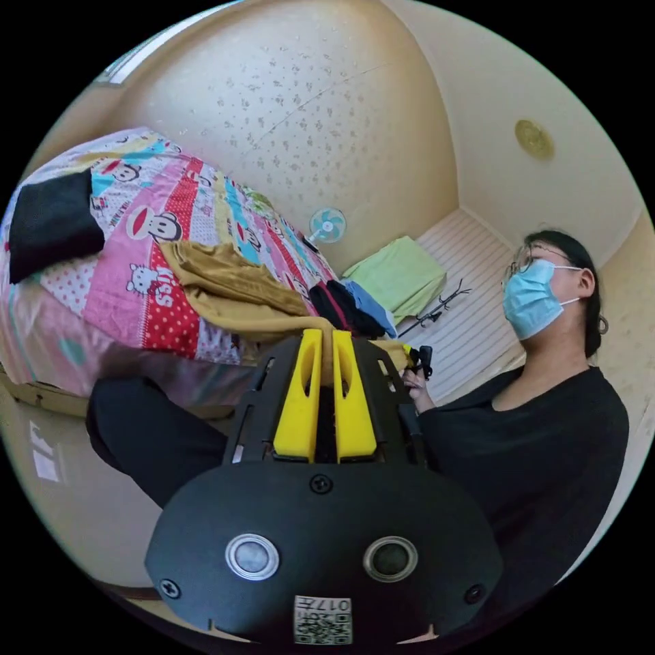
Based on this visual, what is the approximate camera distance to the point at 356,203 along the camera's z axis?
72.16 inches

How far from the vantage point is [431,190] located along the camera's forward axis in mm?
1967

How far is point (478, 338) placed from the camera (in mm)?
2189

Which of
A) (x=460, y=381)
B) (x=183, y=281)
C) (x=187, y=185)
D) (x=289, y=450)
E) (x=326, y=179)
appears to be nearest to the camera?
(x=289, y=450)

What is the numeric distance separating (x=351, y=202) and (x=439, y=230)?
1.728m

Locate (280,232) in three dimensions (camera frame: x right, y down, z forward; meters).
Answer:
(-0.358, -0.736, 1.267)

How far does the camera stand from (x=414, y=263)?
237.5 cm

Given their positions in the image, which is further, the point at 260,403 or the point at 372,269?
the point at 372,269

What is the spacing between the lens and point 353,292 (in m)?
0.902

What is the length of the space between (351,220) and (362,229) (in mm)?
242

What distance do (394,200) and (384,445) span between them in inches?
104.52

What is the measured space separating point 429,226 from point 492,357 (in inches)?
86.52

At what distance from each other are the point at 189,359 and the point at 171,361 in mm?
35

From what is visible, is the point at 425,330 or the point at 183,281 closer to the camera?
the point at 183,281

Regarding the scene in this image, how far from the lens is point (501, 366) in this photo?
1.984 metres

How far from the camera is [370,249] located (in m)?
2.526

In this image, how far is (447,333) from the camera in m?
2.394

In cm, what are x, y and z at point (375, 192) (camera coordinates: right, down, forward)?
(51.7, -157.9, 178.0)

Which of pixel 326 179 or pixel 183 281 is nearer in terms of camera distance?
pixel 183 281

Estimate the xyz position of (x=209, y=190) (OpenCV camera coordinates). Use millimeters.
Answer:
(-617, -737, 709)

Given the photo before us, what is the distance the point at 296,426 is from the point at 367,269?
2711 mm

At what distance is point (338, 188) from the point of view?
160.6 centimetres

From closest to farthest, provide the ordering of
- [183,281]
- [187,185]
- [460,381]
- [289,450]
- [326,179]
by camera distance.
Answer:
[289,450]
[183,281]
[187,185]
[326,179]
[460,381]
